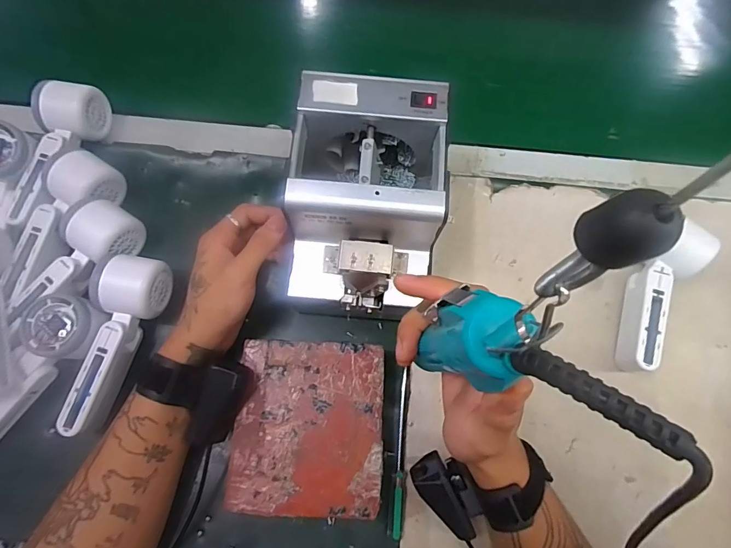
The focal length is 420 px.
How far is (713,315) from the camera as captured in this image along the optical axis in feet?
1.455

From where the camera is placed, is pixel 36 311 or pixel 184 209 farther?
pixel 184 209

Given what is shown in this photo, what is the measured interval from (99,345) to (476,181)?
41.4cm

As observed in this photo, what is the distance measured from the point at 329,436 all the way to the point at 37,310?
11.19 inches

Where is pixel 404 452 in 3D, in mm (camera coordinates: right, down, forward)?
(37, 168, 394)

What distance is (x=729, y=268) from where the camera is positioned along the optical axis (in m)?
0.455

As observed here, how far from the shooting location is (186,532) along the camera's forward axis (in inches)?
14.44

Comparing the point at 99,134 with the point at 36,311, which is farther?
the point at 99,134

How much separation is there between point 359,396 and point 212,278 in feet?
0.542

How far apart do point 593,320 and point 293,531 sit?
36.3 cm

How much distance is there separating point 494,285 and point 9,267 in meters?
0.474

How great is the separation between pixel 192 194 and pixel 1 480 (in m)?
0.318

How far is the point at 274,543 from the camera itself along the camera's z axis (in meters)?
0.377

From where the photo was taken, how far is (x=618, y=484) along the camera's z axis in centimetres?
38.8

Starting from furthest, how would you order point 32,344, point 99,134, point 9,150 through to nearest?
point 99,134
point 9,150
point 32,344

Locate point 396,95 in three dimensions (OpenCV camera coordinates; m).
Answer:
(0.025, -0.144, 0.336)

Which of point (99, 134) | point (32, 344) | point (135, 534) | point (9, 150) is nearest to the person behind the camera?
point (135, 534)

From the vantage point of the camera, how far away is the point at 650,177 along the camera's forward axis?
479 millimetres

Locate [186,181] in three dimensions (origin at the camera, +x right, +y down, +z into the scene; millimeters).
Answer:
(-199, -102, 463)

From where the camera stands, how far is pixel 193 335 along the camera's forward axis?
13.87 inches

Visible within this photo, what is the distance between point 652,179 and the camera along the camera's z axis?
0.475 metres

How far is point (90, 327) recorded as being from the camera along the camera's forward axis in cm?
37.8

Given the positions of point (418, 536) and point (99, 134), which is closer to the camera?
point (418, 536)
